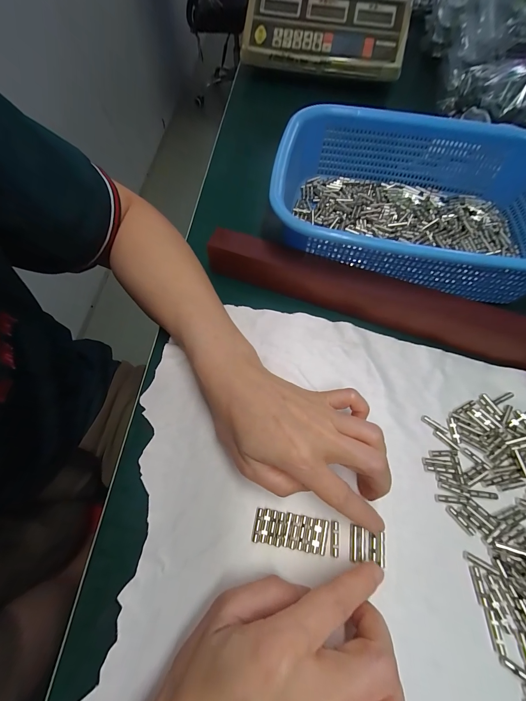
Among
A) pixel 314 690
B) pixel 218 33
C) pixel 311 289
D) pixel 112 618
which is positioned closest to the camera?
pixel 314 690

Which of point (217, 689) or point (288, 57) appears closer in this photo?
point (217, 689)

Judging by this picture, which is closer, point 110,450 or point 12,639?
point 12,639

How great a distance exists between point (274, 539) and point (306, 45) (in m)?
0.661

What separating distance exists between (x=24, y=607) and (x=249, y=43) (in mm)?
746

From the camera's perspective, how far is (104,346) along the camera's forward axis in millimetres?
434

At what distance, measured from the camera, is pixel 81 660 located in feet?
0.519

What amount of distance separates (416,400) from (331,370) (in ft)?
0.245

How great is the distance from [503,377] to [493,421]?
0.046m

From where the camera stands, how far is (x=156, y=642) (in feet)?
0.521

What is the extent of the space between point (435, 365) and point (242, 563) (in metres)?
0.221

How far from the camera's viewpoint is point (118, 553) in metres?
0.180

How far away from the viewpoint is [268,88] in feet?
1.538

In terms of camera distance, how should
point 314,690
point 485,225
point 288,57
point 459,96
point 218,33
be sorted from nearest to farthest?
point 314,690
point 485,225
point 459,96
point 288,57
point 218,33

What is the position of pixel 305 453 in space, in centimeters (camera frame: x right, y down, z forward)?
(2.6, 6.3, 16.7)

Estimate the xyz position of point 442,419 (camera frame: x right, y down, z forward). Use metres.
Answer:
(0.147, 0.056, 0.224)

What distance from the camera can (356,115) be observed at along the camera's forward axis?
0.989 ft

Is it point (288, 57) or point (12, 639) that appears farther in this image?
point (288, 57)

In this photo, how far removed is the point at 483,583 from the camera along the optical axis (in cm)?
17.6

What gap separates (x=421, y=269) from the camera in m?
0.242

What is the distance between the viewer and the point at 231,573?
0.572 feet

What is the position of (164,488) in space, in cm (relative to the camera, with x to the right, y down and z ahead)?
(-7.1, 9.9, 19.7)

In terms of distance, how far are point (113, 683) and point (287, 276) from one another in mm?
297
